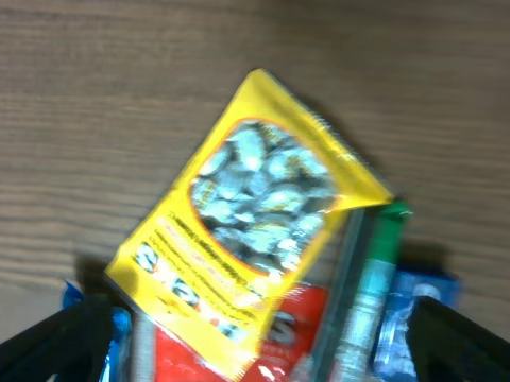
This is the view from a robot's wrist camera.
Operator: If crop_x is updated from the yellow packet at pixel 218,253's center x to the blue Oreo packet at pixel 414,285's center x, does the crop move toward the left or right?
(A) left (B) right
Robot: B
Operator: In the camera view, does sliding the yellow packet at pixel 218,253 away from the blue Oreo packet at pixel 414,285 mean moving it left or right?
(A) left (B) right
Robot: A
